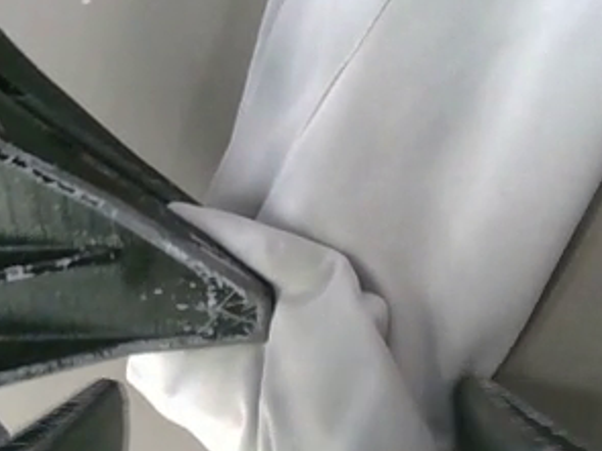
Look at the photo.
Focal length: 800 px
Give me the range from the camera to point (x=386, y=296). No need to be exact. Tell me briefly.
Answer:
Point (x=386, y=296) appears at a camera distance of 16 cm.
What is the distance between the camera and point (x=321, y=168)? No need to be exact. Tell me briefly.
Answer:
The range from the camera to point (x=321, y=168) is 16 cm.
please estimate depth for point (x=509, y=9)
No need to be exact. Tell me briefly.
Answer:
The camera sees point (x=509, y=9) at a depth of 14 cm.
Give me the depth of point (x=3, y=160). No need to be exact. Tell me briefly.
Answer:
The estimated depth of point (x=3, y=160) from the camera is 14 cm.
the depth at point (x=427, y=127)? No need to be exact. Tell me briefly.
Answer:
Looking through the camera, point (x=427, y=127) is about 15 cm away.
